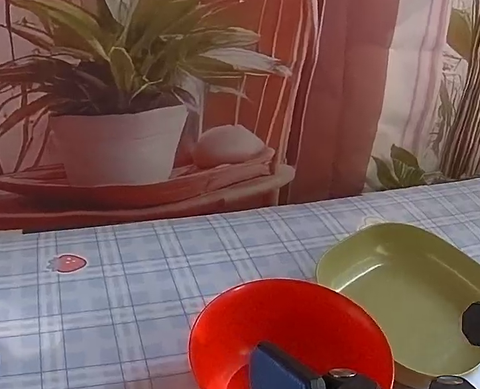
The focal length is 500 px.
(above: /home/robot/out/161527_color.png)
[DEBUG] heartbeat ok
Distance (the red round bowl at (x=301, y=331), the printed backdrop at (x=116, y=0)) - 33.1 cm
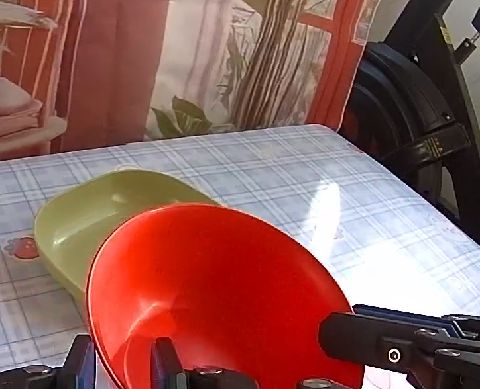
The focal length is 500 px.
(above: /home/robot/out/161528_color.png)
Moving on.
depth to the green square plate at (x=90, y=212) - 37.1 cm
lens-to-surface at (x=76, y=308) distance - 31.3 cm
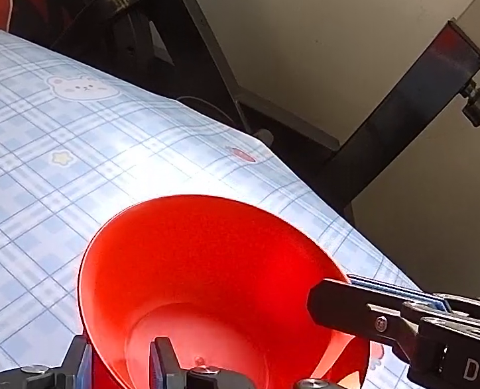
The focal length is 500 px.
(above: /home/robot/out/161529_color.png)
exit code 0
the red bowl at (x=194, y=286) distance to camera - 22.0 cm
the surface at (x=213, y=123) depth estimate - 49.0 cm
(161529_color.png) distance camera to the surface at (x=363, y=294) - 19.0 cm
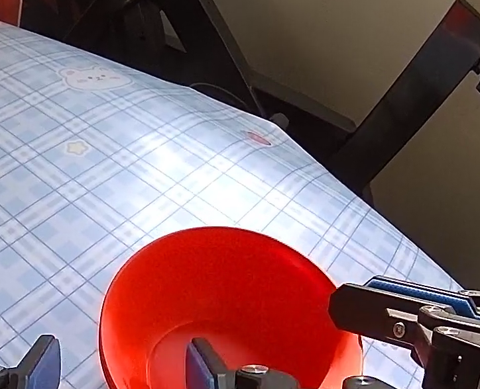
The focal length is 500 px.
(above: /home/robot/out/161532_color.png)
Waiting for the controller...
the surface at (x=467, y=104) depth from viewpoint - 80.0 cm
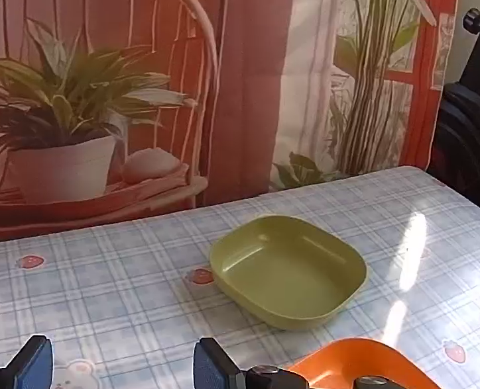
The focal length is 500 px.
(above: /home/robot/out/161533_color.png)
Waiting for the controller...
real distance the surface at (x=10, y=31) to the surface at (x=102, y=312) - 33.6 cm
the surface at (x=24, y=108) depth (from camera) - 55.9 cm
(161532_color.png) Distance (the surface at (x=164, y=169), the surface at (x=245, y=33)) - 70.2 cm
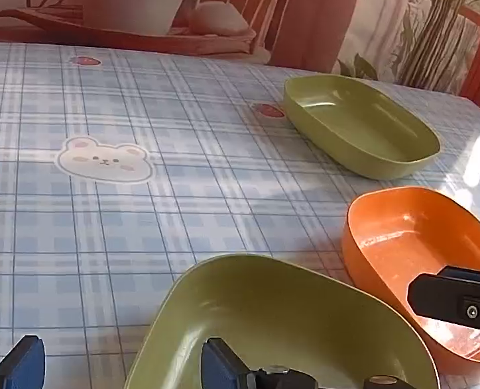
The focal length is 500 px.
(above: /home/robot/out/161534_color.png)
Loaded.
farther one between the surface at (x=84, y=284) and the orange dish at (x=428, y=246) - the orange dish at (x=428, y=246)
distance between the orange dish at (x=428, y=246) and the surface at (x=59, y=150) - 29.2 cm
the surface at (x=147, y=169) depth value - 35.0 cm
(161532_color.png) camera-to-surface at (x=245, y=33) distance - 98.1 cm
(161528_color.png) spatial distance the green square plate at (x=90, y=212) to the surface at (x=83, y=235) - 2.2 cm
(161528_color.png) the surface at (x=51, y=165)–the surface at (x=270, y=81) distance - 39.9 cm
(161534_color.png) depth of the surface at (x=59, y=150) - 33.9 cm
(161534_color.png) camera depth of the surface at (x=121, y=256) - 27.7 cm
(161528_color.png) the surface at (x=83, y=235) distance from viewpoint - 35.7 cm
